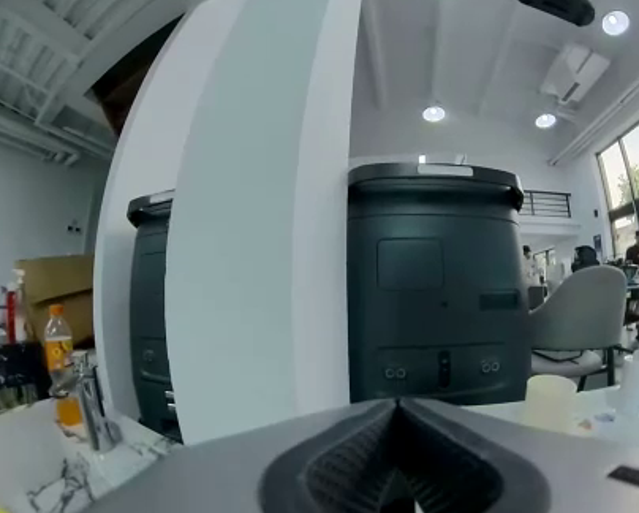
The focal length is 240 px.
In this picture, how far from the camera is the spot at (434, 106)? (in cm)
452.8 centimeters
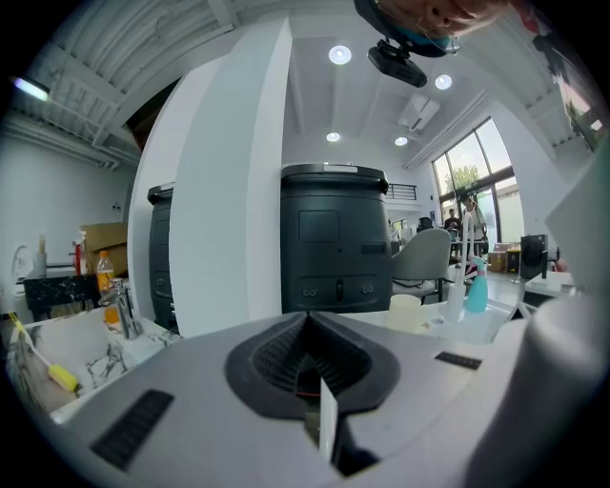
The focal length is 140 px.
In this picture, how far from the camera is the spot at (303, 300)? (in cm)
51.6 centimeters
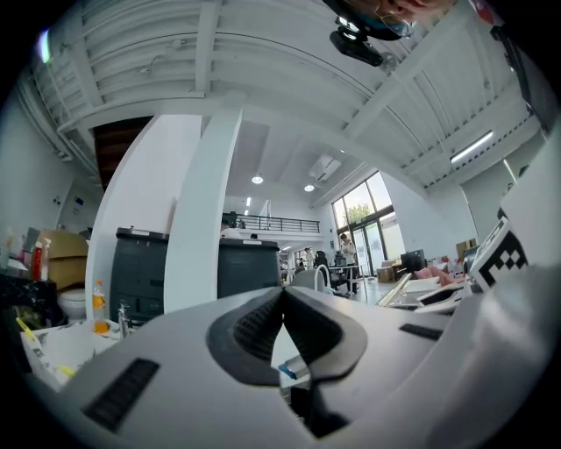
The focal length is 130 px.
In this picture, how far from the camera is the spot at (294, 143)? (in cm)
458.5 centimeters
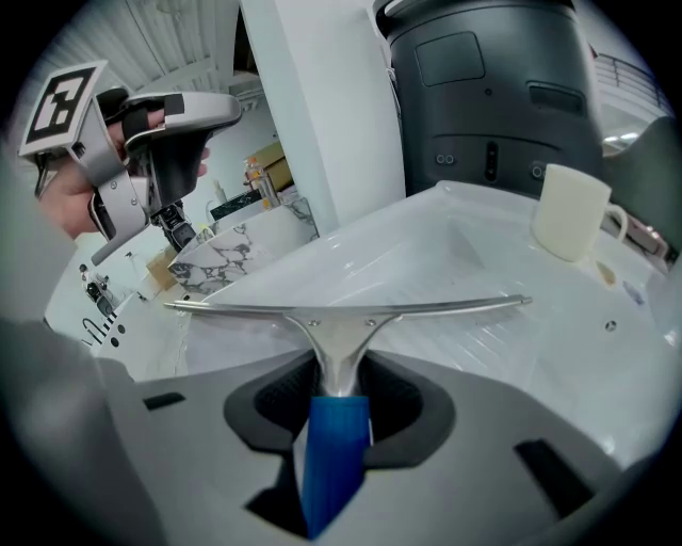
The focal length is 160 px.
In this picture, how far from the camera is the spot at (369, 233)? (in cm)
21.3 centimeters
